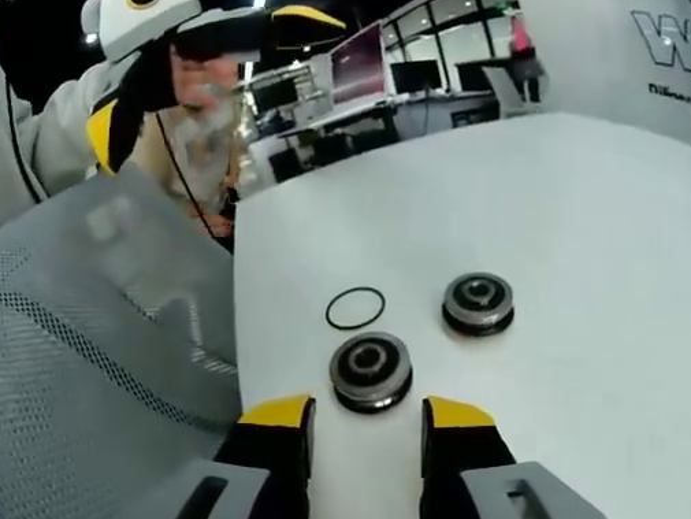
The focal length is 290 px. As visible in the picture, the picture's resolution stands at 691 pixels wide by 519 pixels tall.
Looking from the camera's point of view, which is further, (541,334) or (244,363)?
(244,363)

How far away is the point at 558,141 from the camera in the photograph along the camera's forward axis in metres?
0.442

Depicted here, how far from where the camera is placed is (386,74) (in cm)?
63.1

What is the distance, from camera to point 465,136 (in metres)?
0.594

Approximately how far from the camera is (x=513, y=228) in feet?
0.767

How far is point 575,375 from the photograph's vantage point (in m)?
0.106

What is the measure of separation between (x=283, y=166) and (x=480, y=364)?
3.982 meters

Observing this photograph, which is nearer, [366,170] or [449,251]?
[449,251]

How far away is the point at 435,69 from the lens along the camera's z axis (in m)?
2.161

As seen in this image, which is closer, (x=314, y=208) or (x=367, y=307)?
(x=367, y=307)

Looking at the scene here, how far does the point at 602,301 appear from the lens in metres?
0.133

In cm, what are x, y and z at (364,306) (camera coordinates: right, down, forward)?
(1.3, 3.3, 20.4)

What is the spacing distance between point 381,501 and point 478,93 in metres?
2.365

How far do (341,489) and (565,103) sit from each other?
2.517 metres

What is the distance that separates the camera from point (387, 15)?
3.011m

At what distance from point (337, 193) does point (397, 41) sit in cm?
432.8

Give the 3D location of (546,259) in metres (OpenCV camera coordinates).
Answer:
(0.157, 0.001, 0.186)
